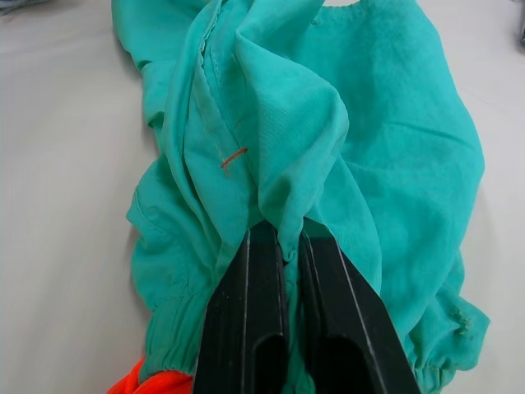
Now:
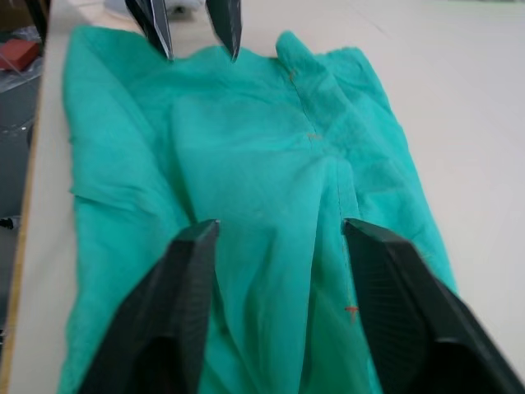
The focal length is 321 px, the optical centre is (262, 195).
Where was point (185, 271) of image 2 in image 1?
on the gripper
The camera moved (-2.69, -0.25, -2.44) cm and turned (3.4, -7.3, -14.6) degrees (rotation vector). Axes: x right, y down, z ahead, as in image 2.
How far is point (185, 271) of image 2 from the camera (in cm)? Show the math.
In image 1: it moves with the camera, so can't triangulate
Depth ~ 6.8 cm
